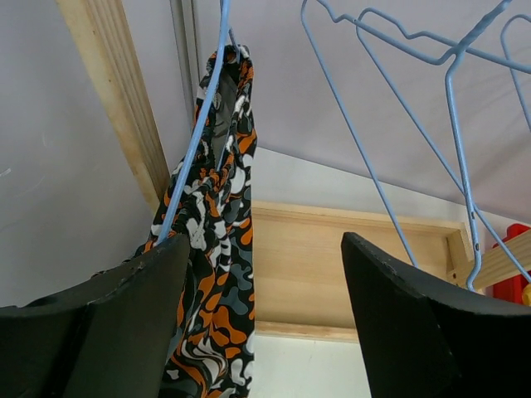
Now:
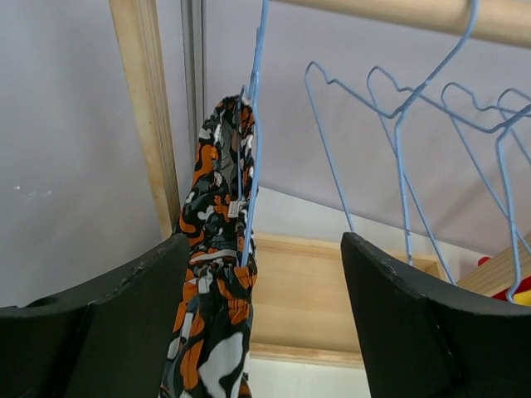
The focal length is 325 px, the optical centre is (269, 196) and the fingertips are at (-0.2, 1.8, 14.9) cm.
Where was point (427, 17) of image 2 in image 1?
out of view
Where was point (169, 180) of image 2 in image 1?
[151, 151]
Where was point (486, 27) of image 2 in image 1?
out of view
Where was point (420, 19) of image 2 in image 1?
out of view
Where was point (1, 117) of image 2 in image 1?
out of view
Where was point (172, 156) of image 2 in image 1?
[150, 122]
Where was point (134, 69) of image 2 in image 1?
[72, 4]
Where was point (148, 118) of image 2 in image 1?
[106, 73]
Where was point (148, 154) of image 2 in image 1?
[116, 121]
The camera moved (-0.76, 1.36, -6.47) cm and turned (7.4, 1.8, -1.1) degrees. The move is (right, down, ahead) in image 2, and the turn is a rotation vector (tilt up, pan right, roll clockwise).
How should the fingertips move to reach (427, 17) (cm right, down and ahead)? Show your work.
In image 1: out of view, so can't triangulate
Depth by eye ≈ 22.2 cm
Right of the camera = (x − centre x) × depth ÷ focal length = (427 − 269) × 22.2 ÷ 325 = 10.8 cm
Down from the camera = (y − centre y) × depth ÷ focal length = (17 − 196) × 22.2 ÷ 325 = -12.2 cm
Offset = (right, down, depth) − fingertips = (10.8, -12.2, 22.2) − (-0.2, 1.8, 14.9) = (11.0, -14.0, 7.3) cm
Is that point where the fingertips would close? no
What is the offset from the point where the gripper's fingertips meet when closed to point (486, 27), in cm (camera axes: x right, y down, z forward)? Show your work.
In image 1: out of view, so can't triangulate
Depth by eye ≈ 21.8 cm
Right of the camera ≈ 14.7 cm
Down from the camera ≈ -11.4 cm
Offset = (right, down, depth) − fingertips = (14.7, -11.4, 21.8) − (-0.2, 1.8, 14.9) = (14.9, -13.2, 6.9) cm
Is that point where the fingertips would close? no
